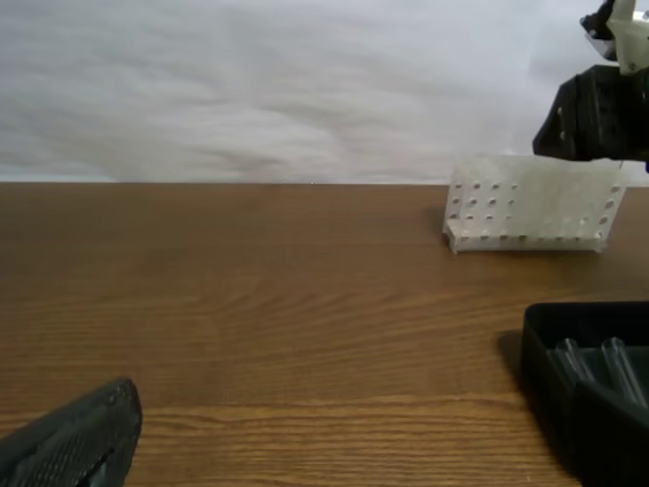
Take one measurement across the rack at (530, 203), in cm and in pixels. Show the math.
True size ≈ 19.0 cm
Opposite edges: (446, 204), (621, 204)
Size in the image = 621 − 446 = 175 px
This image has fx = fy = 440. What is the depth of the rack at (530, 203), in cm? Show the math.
Distance = focal length × true size ÷ size in the image = 440 × 19.0 ÷ 175 = 47.8 cm
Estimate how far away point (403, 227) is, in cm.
53.2
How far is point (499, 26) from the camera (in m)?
0.542
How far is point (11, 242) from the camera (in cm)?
46.9
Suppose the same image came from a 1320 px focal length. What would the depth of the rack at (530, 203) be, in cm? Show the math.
Distance = focal length × true size ÷ size in the image = 1320 × 19.0 ÷ 175 = 143.3 cm
